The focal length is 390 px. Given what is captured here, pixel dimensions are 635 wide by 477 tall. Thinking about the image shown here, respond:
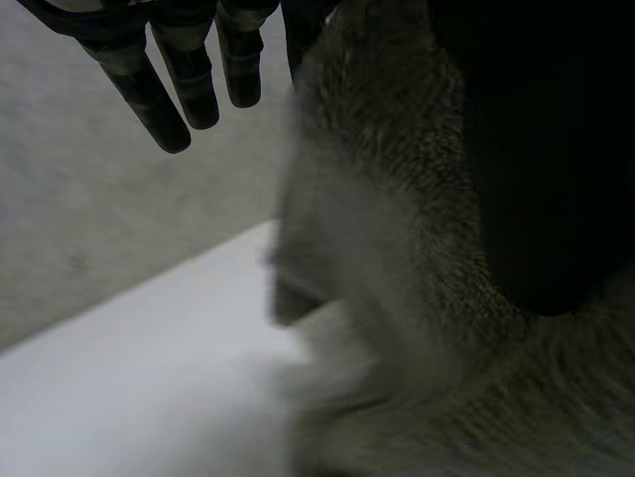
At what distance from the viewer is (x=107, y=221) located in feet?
1.961

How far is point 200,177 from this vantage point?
711 mm

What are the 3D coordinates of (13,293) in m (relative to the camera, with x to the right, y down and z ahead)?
(-0.405, 0.069, 0.513)

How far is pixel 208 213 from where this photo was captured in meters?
0.736

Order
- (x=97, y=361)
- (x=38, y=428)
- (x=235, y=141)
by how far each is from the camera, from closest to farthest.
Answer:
(x=38, y=428), (x=97, y=361), (x=235, y=141)

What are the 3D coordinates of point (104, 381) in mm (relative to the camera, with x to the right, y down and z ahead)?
(-209, 136, 378)

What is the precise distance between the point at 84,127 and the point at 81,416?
41.1cm

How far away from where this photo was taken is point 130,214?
623 mm

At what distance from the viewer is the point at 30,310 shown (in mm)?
529

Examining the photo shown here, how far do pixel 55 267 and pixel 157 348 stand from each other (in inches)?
9.88

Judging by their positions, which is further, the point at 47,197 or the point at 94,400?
the point at 47,197

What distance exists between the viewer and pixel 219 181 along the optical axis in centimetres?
74.4

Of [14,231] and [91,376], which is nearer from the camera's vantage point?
[91,376]

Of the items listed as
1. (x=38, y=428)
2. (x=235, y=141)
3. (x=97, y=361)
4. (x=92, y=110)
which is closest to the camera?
(x=38, y=428)

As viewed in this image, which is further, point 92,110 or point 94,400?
point 92,110

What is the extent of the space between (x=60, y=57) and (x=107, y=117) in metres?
0.092

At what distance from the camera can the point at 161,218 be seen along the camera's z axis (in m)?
0.664

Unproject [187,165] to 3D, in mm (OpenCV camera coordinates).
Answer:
(-233, -135, 688)

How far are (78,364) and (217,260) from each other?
0.276 metres

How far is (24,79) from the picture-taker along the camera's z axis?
0.499 meters

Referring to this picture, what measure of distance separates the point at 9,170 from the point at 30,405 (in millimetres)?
309

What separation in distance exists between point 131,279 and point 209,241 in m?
0.160

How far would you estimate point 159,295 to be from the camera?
57.4 centimetres
